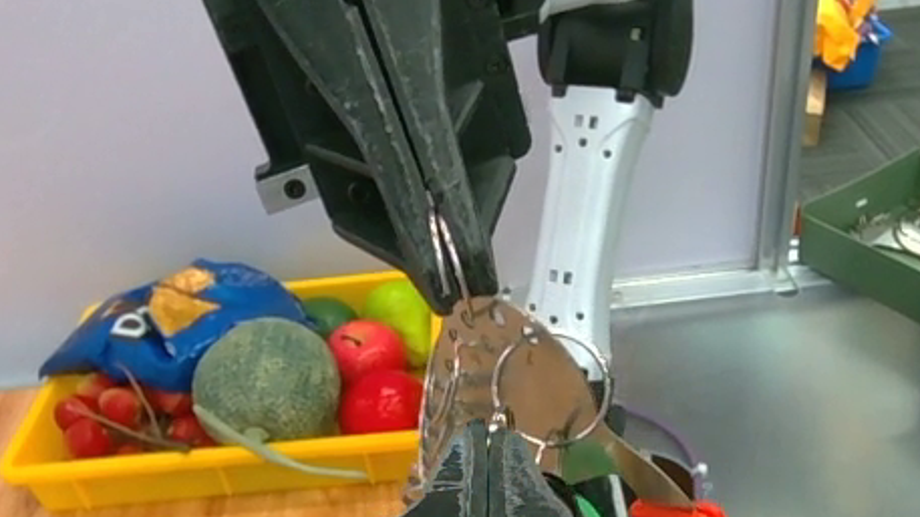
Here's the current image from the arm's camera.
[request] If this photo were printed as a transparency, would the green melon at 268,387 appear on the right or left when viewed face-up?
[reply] left
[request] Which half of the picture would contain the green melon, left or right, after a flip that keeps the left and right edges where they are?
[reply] left
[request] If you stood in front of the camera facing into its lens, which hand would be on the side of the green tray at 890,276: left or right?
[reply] left
